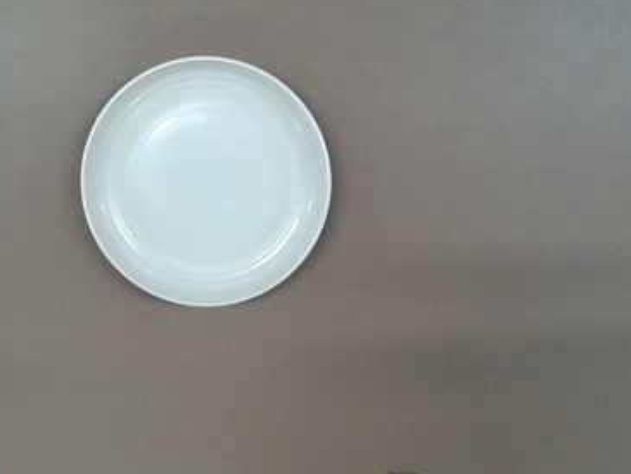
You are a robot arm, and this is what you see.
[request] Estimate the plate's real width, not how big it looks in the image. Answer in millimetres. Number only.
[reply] 198
